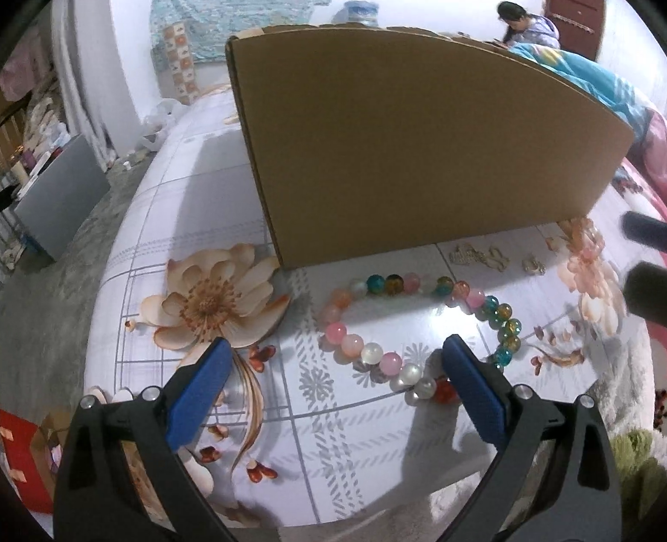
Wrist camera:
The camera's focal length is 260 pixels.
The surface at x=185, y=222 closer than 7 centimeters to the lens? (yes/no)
No
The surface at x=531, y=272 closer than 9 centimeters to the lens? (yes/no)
No
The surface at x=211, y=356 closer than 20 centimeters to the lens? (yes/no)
Yes
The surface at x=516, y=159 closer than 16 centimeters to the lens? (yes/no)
Yes
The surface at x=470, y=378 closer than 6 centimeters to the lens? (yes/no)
No
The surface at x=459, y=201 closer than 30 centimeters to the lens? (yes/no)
Yes
